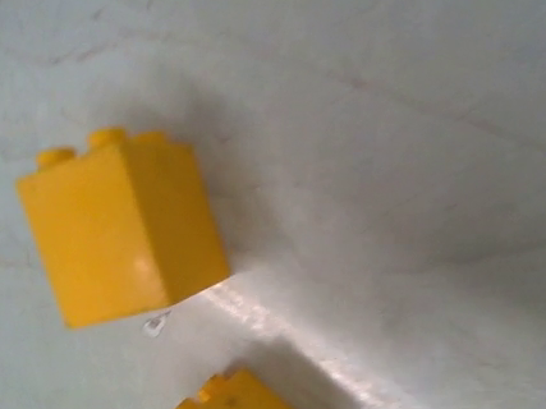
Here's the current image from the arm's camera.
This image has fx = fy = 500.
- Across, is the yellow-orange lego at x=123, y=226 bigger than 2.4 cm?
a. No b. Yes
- b
